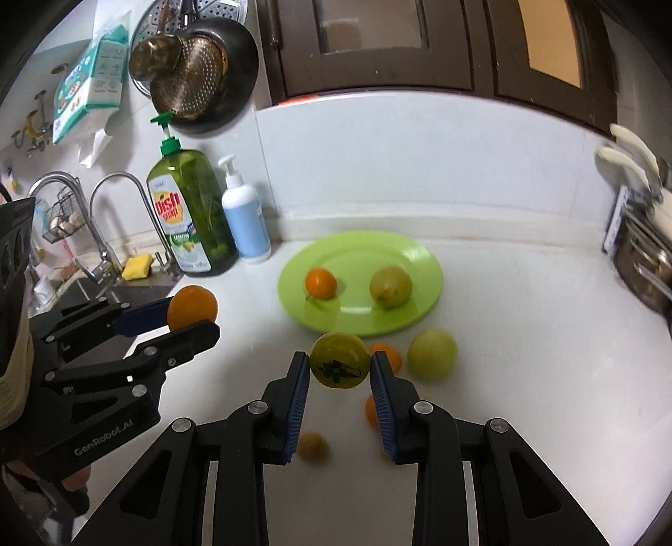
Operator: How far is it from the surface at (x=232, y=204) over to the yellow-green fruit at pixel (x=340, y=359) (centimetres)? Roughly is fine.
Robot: 33 centimeters
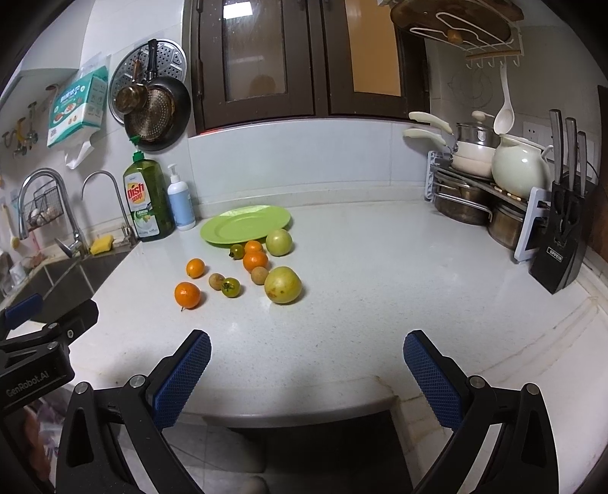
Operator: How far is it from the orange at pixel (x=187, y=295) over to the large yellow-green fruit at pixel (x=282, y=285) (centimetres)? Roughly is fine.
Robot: 14 centimeters
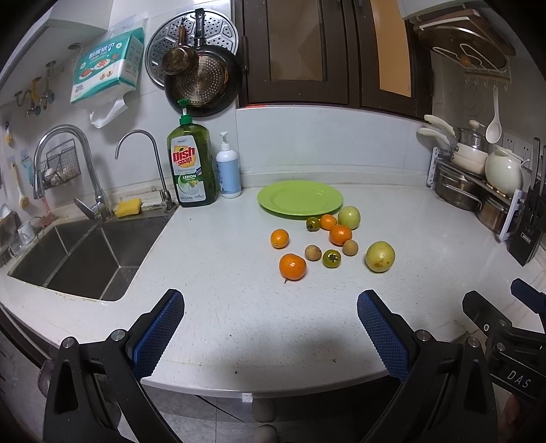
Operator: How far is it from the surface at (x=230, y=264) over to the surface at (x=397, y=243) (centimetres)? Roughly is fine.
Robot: 33 centimeters
